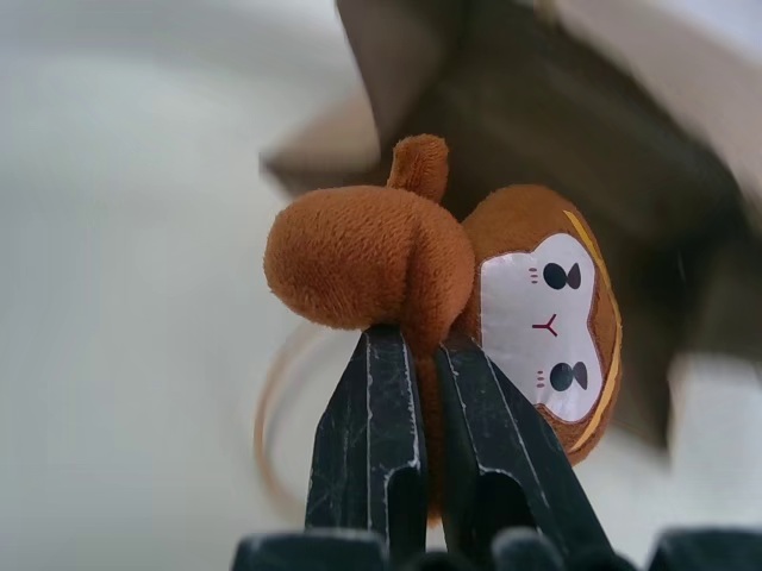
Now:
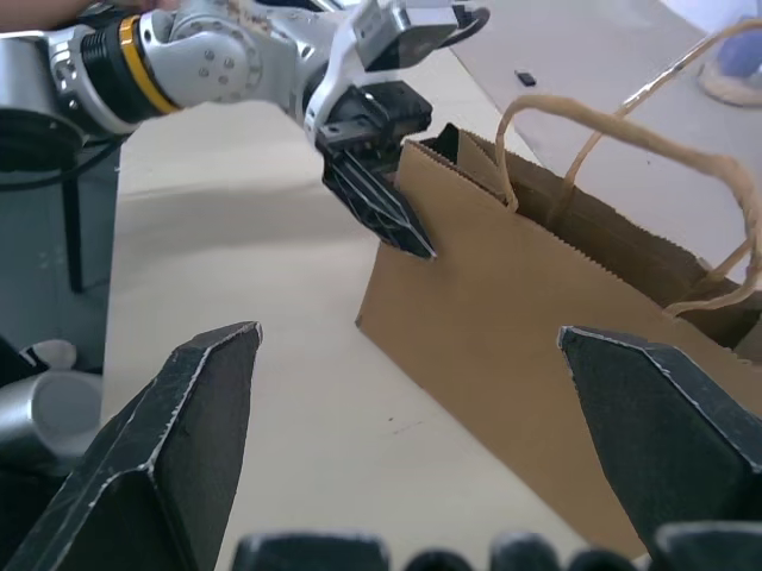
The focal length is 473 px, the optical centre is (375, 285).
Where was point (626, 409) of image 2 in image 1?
on the gripper
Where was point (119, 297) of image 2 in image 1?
out of view
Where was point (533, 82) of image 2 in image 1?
out of view
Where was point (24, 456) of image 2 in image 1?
out of view
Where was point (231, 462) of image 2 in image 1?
on the gripper
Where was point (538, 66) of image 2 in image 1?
out of view
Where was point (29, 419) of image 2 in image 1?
out of view
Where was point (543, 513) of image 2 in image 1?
hidden
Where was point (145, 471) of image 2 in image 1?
on the gripper
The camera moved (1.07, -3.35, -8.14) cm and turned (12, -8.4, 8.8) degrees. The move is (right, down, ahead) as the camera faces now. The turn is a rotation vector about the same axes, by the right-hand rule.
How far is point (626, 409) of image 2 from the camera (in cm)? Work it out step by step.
Same point in image 1: it moves with the camera, so can't triangulate
Depth by eye ≈ 7.9 cm
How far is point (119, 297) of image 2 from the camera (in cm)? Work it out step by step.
Same point in image 1: out of view, so can't triangulate
Depth by eye ≈ 32.4 cm
